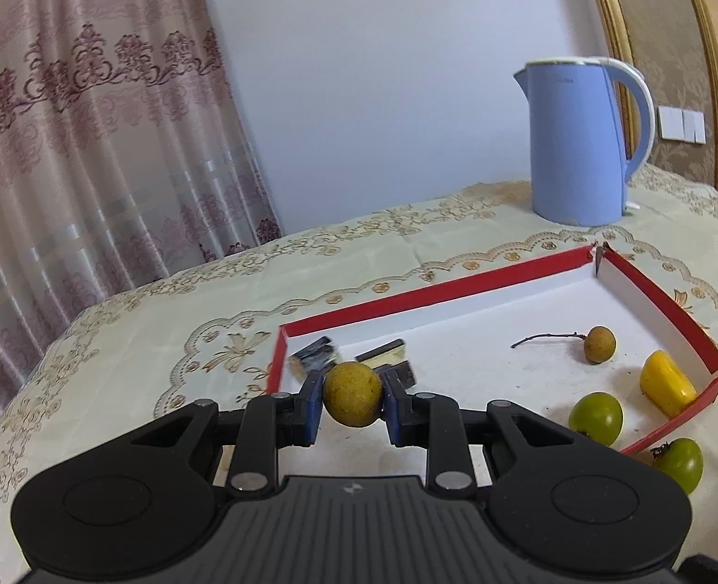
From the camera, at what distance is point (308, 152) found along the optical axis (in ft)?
3.79

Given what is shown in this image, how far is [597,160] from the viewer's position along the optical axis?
355mm

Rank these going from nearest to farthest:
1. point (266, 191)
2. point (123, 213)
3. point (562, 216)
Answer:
point (562, 216) → point (123, 213) → point (266, 191)

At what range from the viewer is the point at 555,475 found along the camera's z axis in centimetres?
5.5

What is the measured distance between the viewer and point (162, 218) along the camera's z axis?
2.883 ft

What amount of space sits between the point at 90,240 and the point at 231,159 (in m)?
0.63

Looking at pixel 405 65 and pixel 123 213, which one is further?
pixel 405 65

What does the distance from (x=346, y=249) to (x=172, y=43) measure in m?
1.02

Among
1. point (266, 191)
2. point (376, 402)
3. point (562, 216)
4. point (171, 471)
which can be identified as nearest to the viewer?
point (171, 471)

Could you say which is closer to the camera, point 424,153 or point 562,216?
point 562,216

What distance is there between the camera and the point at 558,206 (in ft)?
1.35

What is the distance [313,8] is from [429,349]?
45.73 inches

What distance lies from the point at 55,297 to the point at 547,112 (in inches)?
42.04

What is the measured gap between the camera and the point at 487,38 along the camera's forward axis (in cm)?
80.5

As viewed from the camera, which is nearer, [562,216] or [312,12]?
[562,216]

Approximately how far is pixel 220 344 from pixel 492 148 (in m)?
1.06

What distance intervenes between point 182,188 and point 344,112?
586 mm

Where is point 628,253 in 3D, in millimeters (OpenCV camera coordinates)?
(316, -46, 316)

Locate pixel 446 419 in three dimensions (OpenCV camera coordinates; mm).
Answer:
(23, 33, 85)

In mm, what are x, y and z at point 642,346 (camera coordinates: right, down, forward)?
(225, 42, 206)

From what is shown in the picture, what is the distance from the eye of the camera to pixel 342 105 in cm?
104.6

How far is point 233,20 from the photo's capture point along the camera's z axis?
0.91 meters

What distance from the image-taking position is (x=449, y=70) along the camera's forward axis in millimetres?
915
